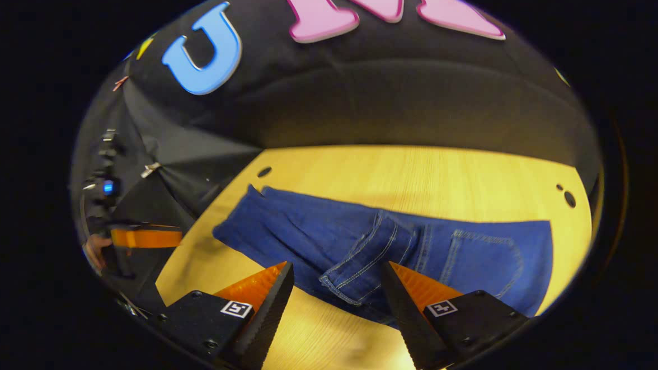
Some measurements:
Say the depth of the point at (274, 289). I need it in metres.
Estimated at 0.093 m.
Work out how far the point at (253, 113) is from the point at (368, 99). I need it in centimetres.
Roughly 30.0 cm in a straight line.
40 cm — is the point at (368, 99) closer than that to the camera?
Yep.
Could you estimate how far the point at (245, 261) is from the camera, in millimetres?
That's 292 mm.
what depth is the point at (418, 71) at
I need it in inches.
7.9 in or so.
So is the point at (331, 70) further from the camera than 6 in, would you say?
Yep.
